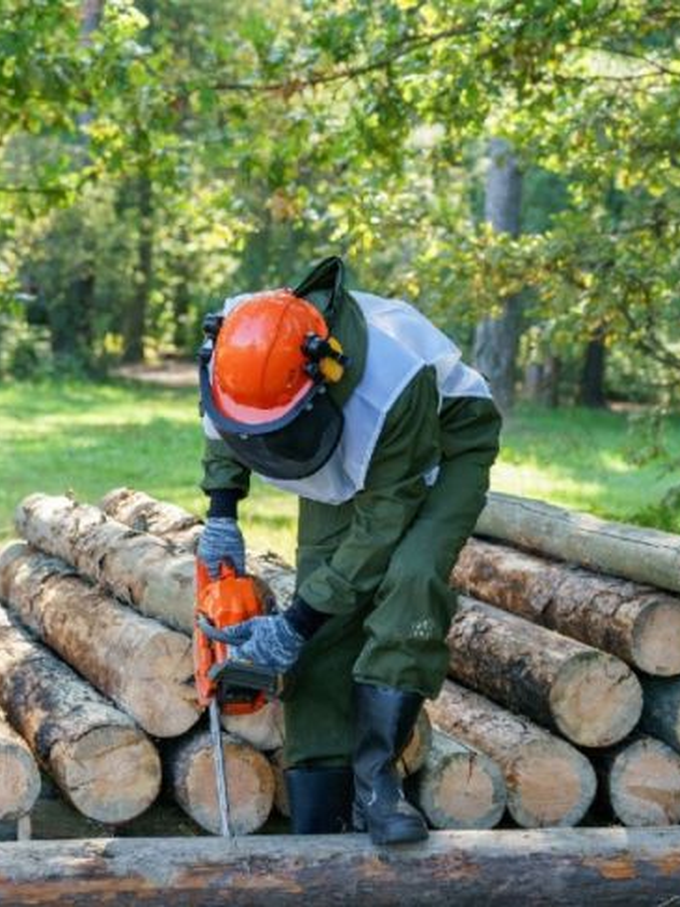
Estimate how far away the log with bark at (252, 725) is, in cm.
572.7
